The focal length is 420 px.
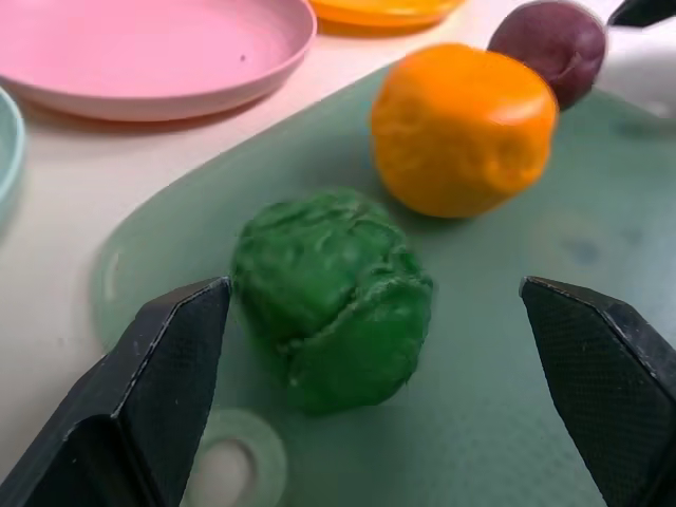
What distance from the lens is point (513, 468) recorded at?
0.392 feet

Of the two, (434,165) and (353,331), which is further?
(434,165)

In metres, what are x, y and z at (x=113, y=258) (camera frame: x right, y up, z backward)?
(-0.085, -0.001, -0.157)

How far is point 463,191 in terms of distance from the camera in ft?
0.51

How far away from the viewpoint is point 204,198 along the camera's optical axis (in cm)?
18.0

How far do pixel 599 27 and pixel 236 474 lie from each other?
254 mm

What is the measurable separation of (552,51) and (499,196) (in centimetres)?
10.4

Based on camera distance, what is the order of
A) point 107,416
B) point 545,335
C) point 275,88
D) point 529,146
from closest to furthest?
point 107,416 → point 545,335 → point 529,146 → point 275,88

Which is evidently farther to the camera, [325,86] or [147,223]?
[325,86]

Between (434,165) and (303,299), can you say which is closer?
(303,299)

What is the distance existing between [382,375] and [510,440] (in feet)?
0.17

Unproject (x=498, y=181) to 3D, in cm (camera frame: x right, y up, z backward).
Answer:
(5.8, 2.7, -15.1)

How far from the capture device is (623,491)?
6.6 cm

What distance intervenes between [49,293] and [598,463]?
0.17 metres

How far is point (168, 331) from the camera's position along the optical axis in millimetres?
70

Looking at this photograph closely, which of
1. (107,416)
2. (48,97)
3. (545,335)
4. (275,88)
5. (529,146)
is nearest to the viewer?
(107,416)

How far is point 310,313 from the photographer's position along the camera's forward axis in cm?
9.4

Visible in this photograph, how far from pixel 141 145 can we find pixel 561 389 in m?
0.20

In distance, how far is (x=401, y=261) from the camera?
4.25 inches

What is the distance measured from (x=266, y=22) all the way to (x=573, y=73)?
0.20m

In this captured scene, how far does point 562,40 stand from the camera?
0.666ft

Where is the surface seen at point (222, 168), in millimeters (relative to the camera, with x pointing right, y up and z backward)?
(-54, 41, -195)

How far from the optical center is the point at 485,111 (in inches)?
5.52
